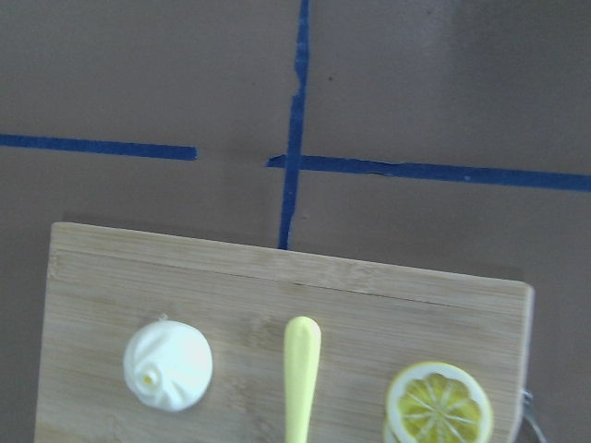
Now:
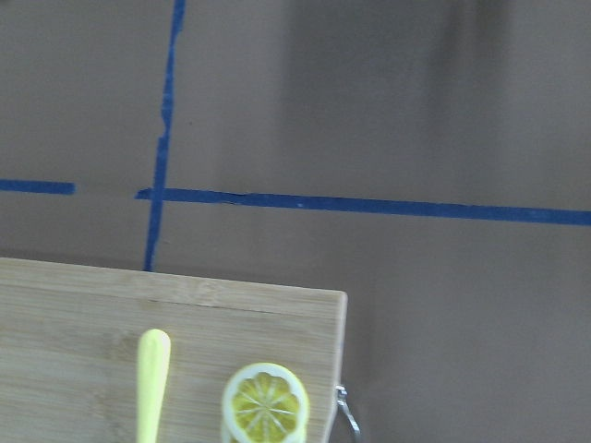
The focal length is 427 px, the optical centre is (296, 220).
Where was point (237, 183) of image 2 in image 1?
[392, 148]
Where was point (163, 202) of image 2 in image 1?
[300, 171]
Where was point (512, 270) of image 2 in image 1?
out of view
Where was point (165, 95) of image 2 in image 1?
[299, 45]
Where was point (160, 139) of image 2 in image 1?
[294, 98]
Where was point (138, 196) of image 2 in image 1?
[269, 163]
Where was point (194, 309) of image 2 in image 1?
[346, 296]
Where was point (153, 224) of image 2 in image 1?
[290, 197]
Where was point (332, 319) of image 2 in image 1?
[520, 314]
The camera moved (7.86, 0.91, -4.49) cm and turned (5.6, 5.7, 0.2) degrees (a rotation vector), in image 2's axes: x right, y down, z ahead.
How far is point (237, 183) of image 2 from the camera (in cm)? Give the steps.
Match in image 1: (392, 148)
Lens distortion: small
Corrected for the turn = (392, 148) rotated by (-5.6, -5.7, -0.2) degrees = (347, 191)
Disparity in x = 347 − 237 = 110 px
Pixels from centre = 347 − 296 = 51 px
Depth = (focal length × move right − pixels from centre × move ahead) ÷ disparity = (427 × 7.86 − 51 × (-4.49)) ÷ 110 = (3356.22 − (-228.99)) ÷ 110 = 3585.21 ÷ 110 = 32.6 cm
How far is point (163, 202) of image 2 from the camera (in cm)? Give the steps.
Match in image 1: (300, 171)
Lens distortion: small
Corrected for the turn = (300, 171) rotated by (-5.6, -5.7, -0.2) degrees = (257, 213)
Disparity in x = 257 − 163 = 94 px
Pixels from centre = 257 − 296 = -39 px
Depth = (focal length × move right − pixels from centre × move ahead) ÷ disparity = (427 × 7.86 − (-39) × (-4.49)) ÷ 94 = (3356.22 − 175.11) ÷ 94 = 3181.11 ÷ 94 = 33.8 cm
